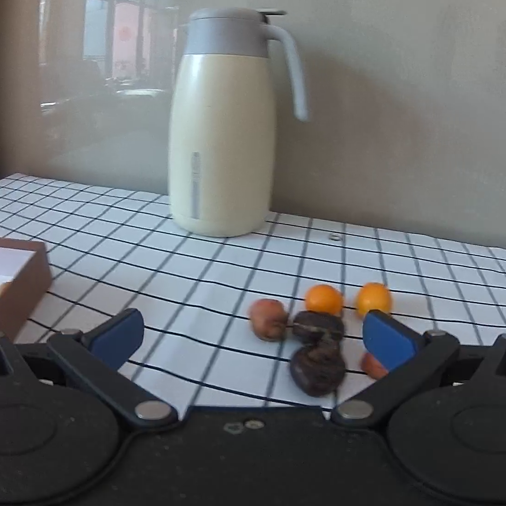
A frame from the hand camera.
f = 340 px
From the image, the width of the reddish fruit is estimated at 3 centimeters.
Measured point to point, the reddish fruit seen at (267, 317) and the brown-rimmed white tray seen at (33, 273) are 21 centimeters apart.
